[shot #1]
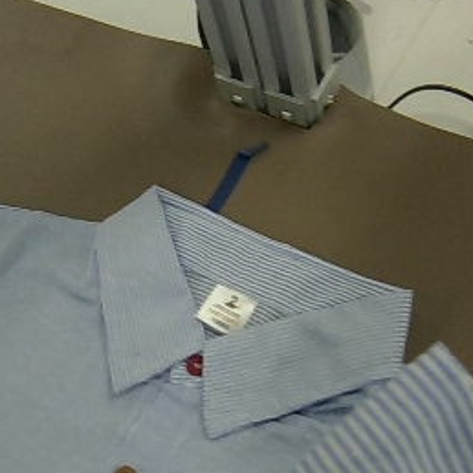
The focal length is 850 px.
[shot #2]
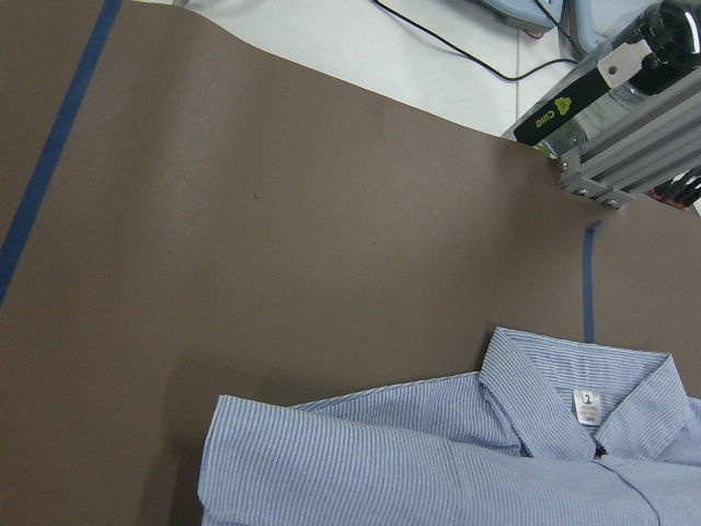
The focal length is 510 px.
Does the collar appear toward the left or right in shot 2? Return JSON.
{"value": "right"}

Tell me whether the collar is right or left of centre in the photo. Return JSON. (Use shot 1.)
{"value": "right"}

